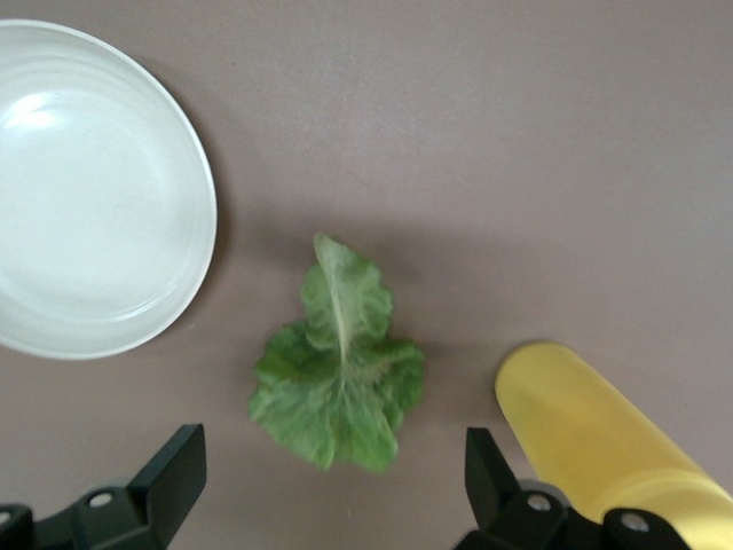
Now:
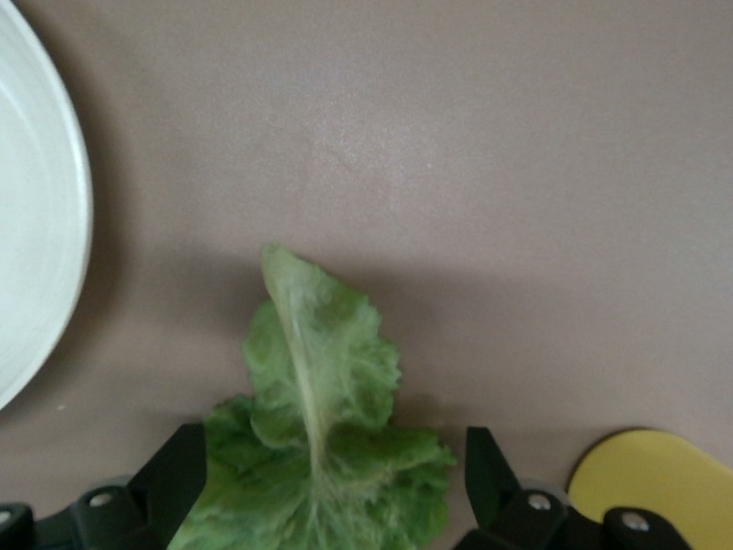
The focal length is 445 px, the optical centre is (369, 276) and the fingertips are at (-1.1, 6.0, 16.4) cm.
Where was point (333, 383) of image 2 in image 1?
[354, 311]
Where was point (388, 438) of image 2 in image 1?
[385, 344]
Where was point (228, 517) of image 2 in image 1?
[294, 386]
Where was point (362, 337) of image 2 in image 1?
[370, 285]
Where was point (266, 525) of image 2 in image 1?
[316, 391]
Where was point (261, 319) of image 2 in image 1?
[312, 274]
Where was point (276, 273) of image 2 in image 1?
[322, 249]
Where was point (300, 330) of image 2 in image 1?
[335, 281]
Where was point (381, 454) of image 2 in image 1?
[381, 352]
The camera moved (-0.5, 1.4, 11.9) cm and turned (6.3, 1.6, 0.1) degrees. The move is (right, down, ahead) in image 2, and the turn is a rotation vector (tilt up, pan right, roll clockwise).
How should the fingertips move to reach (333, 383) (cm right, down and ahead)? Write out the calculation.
In image 1: (354, 311)
Lens distortion: small
Without the rotation = (354, 311) rotated by (-6.3, -1.6, -0.1) degrees = (341, 361)
Disparity in y = 361 - 383 = -22 px
Pixels from centre = 361 - 276 = 85 px
Depth = (focal length * move down - pixels from centre * move ahead) / disparity = (445 * 1.4 - 85 * 11.9) / (-22) = (623 - 1011.5) / (-22) = -388.5 / (-22) = 17.7 cm
Right of the camera = (x - centre x) * depth / focal length = (333 - 369) * 17.7 / 445 = -1.4 cm
Down from the camera = (y - centre y) * depth / focal length = (383 - 276) * 17.7 / 445 = 4.3 cm
Offset = (right, down, depth) - fingertips = (-1.4, 4.3, 17.7) - (-1.1, 6.0, 16.4) = (-0.3, -1.7, 1.3) cm
Between the fingers? maybe
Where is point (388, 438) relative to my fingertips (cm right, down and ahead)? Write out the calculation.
In image 1: (385, 344)
Lens distortion: small
Without the rotation = (385, 344) rotated by (-6.3, -1.6, -0.1) degrees = (373, 395)
Disparity in y = 395 - 438 = -43 px
Pixels from centre = 395 - 276 = 119 px
Depth = (focal length * move down - pixels from centre * move ahead) / disparity = (445 * 1.4 - 119 * 11.9) / (-43) = (623 - 1416.1) / (-43) = -793.1 / (-43) = 18.4 cm
Right of the camera = (x - centre x) * depth / focal length = (388 - 369) * 18.4 / 445 = 0.8 cm
Down from the camera = (y - centre y) * depth / focal length = (438 - 276) * 18.4 / 445 = 6.7 cm
Offset = (right, down, depth) - fingertips = (0.8, 6.7, 18.4) - (-1.1, 6.0, 16.4) = (1.9, 0.7, 2.0) cm
Between the fingers? no
